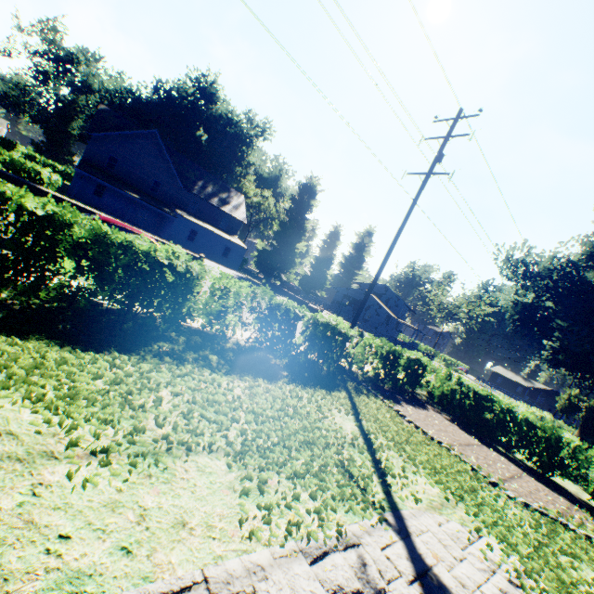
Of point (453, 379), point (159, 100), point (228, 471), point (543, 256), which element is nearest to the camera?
point (228, 471)

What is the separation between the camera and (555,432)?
10891mm

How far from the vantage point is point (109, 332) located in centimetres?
558

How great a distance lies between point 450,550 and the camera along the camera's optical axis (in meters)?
4.18

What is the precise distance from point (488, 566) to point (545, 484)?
8572mm

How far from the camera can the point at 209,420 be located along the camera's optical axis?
4.39 m

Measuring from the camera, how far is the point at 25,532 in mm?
2107

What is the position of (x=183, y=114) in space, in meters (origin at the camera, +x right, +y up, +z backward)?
(-19.31, 30.97, -50.44)

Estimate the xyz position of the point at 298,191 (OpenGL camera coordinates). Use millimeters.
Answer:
(182, 13766, -38812)

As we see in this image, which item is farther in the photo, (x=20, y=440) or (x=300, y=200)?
(x=300, y=200)

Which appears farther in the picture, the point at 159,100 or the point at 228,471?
the point at 159,100

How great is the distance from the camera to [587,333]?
19.3 meters

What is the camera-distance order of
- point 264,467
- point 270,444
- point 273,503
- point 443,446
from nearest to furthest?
point 273,503
point 264,467
point 270,444
point 443,446

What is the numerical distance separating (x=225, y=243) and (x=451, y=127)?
3153 centimetres

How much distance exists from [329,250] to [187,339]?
52.0m

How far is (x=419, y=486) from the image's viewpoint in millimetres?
5602

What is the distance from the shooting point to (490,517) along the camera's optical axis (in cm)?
559

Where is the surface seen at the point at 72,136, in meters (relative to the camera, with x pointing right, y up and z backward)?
(-51.37, 36.69, -68.06)

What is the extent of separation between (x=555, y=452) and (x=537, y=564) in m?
8.21

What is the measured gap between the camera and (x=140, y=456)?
10.6 feet

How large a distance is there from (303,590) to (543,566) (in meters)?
5.03

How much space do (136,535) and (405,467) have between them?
17.4ft

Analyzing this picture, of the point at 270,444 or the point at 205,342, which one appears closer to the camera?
the point at 270,444
